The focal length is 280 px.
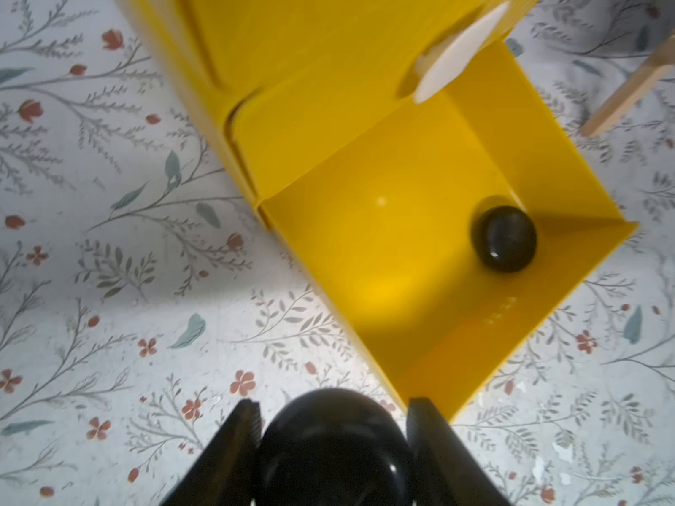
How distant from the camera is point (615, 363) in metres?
0.242

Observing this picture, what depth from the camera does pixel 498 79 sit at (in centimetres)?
19.8

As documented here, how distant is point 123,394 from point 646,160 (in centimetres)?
46.7

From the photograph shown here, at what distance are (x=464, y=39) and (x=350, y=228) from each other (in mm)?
127

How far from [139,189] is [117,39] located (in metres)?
0.110

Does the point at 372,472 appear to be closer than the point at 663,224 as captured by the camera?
Yes

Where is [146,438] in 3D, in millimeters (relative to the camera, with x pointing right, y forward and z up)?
(-125, 182, -114)

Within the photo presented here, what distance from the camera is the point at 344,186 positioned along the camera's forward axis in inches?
8.51

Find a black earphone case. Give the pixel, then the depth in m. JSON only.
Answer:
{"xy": [333, 447], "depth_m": 0.078}

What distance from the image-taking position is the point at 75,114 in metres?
0.196

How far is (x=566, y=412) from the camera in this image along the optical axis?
23.1 cm

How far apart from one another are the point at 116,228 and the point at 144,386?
10.3 centimetres

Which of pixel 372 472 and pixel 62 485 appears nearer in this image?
pixel 372 472

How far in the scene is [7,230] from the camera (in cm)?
18.2

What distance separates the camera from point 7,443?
17.0cm

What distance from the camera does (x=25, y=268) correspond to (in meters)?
0.181

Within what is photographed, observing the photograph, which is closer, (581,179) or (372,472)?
(372,472)

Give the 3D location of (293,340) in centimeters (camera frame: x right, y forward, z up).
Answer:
(-3.2, 20.4, -5.9)
